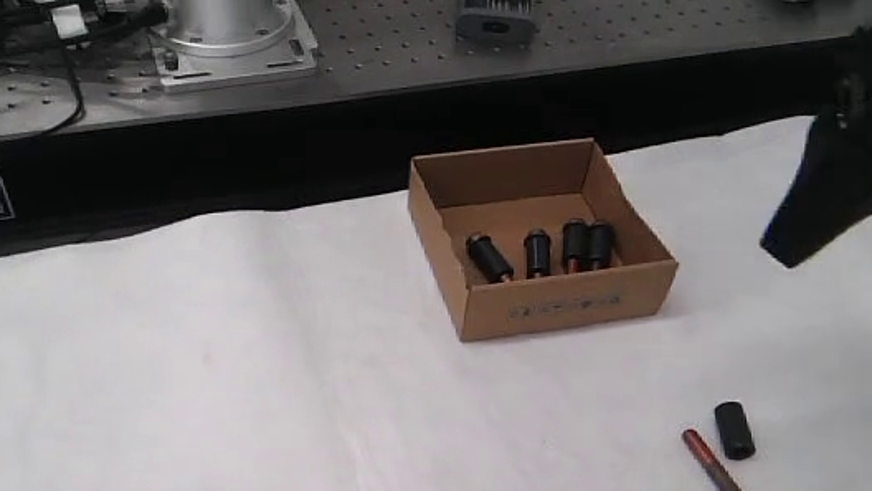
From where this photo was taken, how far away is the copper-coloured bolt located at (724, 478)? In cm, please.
50.2 cm
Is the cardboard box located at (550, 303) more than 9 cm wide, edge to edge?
Yep
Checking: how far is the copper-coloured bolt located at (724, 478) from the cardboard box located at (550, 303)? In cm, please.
15.8 cm
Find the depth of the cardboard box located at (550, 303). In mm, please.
563 mm
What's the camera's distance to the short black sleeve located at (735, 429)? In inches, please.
20.5 in
